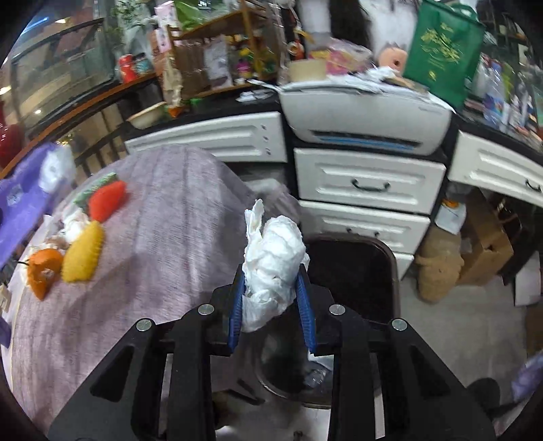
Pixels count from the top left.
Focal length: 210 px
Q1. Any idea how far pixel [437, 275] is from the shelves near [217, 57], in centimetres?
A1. 119 centimetres

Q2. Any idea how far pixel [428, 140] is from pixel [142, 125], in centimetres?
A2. 97 centimetres

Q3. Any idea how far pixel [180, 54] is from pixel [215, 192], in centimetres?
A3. 70 centimetres

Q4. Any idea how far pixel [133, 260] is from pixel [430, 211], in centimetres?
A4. 72 centimetres

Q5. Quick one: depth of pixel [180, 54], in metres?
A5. 0.54 metres

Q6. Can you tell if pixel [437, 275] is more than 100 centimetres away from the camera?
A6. no

